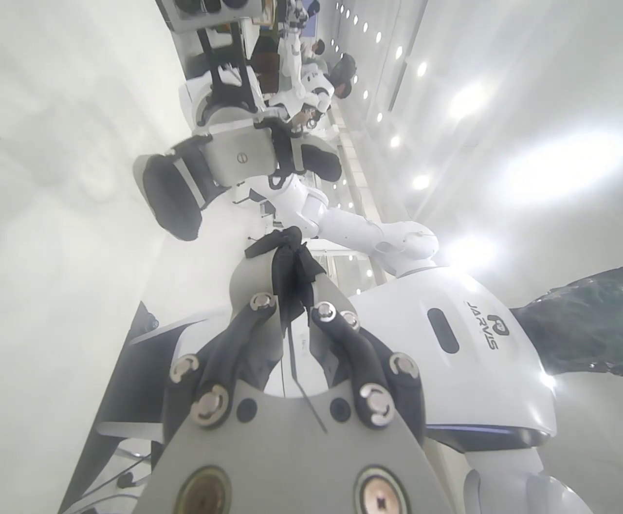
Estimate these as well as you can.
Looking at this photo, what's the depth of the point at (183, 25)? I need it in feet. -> approximately 0.5 feet
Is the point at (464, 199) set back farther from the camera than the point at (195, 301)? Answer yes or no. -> yes
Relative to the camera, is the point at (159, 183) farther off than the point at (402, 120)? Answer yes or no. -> no
